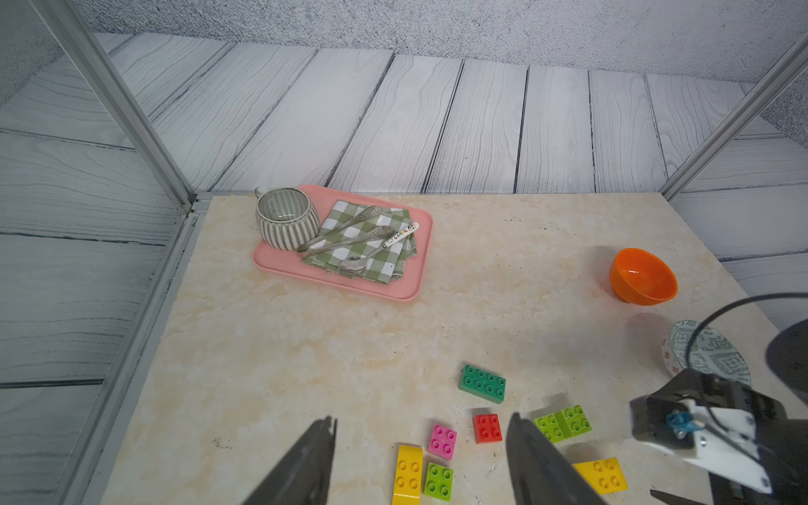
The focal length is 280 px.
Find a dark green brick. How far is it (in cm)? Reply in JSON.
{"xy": [481, 383], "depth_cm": 40.6}
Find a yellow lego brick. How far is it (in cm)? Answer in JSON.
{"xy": [602, 472], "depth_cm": 34.8}
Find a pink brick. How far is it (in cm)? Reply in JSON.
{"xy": [444, 437], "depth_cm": 36.9}
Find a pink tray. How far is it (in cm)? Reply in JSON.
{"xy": [273, 260], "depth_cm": 49.5}
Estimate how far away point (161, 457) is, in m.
0.338
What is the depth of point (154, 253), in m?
0.491
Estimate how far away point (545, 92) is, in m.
0.534
